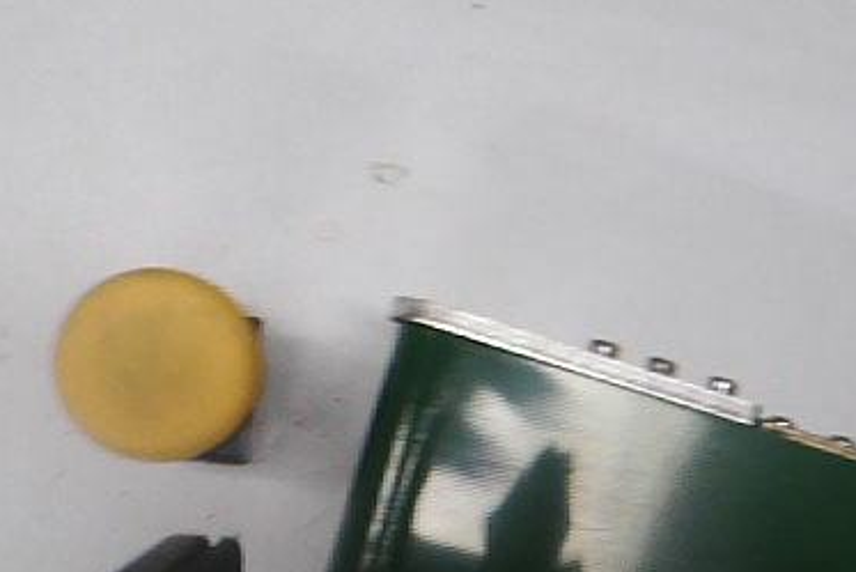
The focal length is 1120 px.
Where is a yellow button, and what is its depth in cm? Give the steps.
Location: (157, 348)
Edges: (159, 269), (159, 458)
Apparent size = 458 - 269 = 189 px
True size ≈ 3.7 cm
Distance = focal length · true size / apparent size = 1120 · 3.7 / 189 = 21.9 cm
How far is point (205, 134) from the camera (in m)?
0.295
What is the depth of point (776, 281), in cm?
32.2
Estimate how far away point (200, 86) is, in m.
0.296
